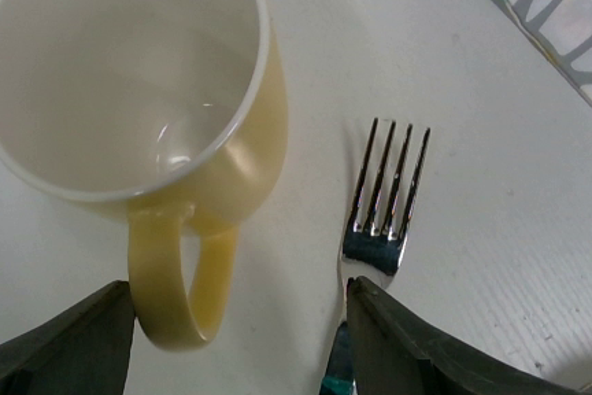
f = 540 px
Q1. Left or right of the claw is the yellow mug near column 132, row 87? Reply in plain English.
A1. Left!

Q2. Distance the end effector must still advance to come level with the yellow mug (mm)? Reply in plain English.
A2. 89 mm forward.

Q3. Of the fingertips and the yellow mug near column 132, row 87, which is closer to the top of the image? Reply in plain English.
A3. The yellow mug near column 132, row 87 is closer to the top edge than the fingertips.

